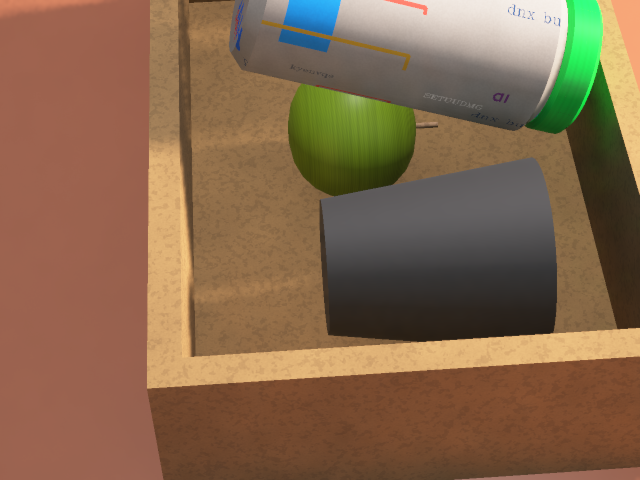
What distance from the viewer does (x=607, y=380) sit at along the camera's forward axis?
0.505 meters

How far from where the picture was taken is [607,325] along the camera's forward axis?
0.594 metres

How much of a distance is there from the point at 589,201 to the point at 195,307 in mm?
180

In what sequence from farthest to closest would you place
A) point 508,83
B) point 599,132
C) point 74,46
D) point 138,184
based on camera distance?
point 74,46, point 138,184, point 599,132, point 508,83

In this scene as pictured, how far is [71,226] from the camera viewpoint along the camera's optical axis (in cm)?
63.6

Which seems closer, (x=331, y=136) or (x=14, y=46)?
(x=331, y=136)

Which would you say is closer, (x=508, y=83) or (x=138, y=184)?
(x=508, y=83)

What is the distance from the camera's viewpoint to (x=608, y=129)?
0.587 metres

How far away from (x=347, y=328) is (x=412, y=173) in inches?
4.84

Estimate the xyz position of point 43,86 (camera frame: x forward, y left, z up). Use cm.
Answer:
(69.5, 13.5, 7.5)

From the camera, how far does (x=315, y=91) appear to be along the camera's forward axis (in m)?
0.606

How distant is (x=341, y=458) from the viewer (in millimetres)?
532

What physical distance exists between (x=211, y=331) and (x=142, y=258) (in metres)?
0.054

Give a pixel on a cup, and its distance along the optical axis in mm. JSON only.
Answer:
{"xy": [442, 257], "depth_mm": 534}

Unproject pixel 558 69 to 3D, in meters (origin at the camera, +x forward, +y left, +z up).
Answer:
(0.567, -0.095, 0.068)

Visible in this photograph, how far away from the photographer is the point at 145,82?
696mm

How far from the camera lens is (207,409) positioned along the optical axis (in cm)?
50.1

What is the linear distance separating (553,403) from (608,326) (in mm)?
90
